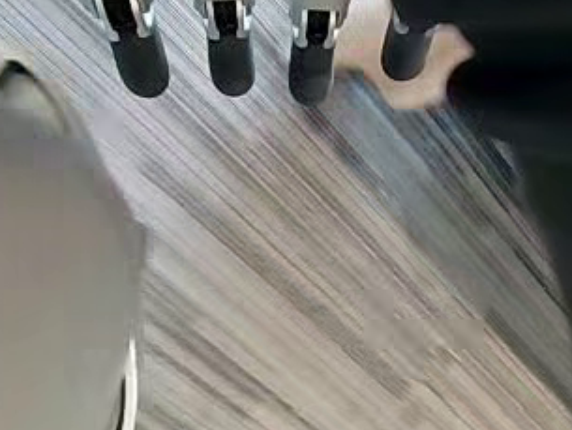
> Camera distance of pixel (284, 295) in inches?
28.7 inches
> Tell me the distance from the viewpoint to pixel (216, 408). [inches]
28.2 inches
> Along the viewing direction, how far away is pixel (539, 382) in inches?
40.6 inches
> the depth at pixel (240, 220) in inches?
26.7 inches
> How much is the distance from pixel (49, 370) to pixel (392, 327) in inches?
28.7 inches
